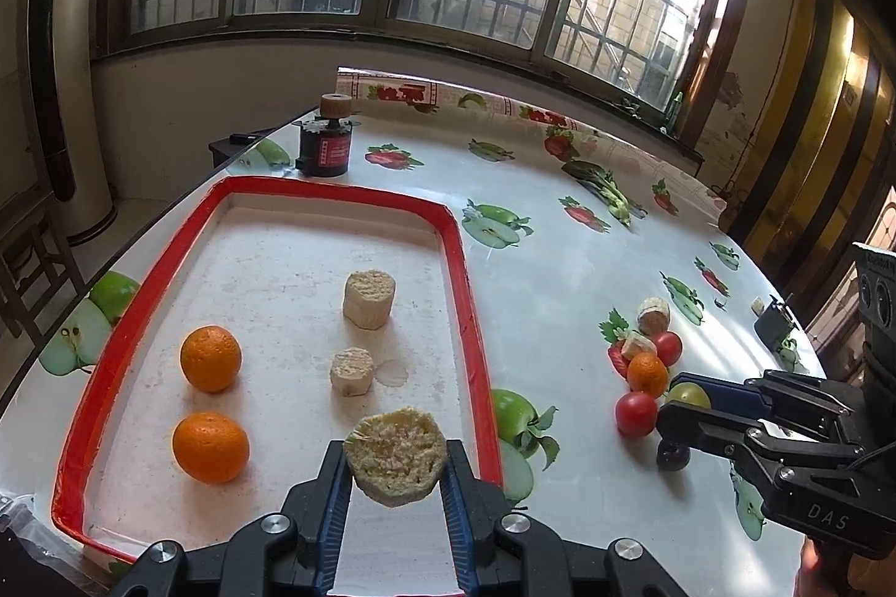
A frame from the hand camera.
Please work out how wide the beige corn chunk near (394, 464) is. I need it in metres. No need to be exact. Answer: 0.03 m wide.
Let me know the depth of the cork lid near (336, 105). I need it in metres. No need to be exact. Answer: 0.33 m or so.
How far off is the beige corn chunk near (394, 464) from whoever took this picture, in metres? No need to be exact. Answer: Depth: 0.10 m.
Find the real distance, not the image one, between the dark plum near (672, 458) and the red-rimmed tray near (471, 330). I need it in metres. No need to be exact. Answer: Estimated: 0.17 m.
